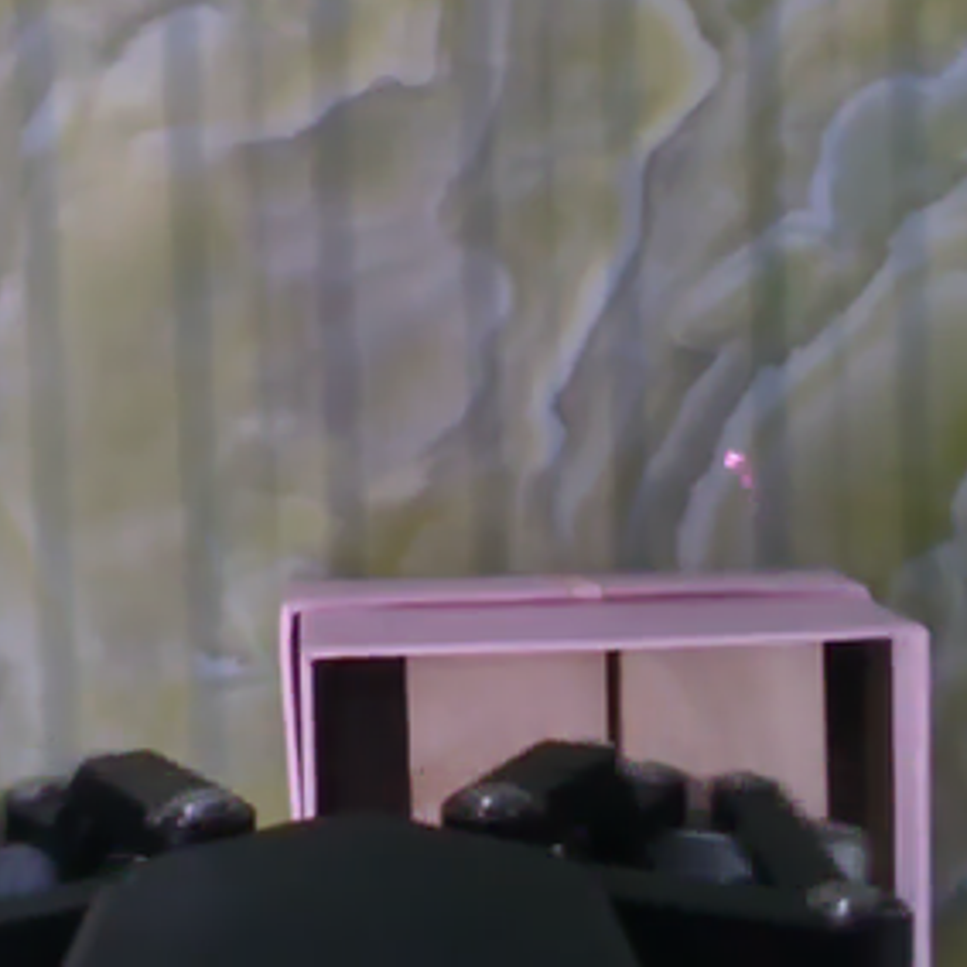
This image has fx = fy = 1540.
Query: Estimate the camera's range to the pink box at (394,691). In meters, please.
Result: 0.359
